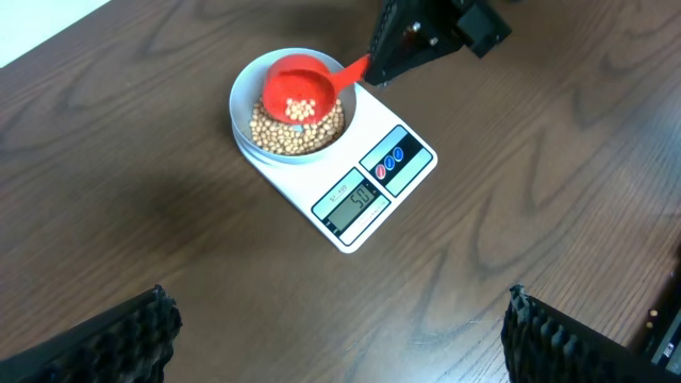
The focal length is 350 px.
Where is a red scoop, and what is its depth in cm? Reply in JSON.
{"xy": [301, 80], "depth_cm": 29.4}
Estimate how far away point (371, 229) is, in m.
0.357
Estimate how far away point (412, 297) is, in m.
0.350
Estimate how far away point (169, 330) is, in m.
0.093
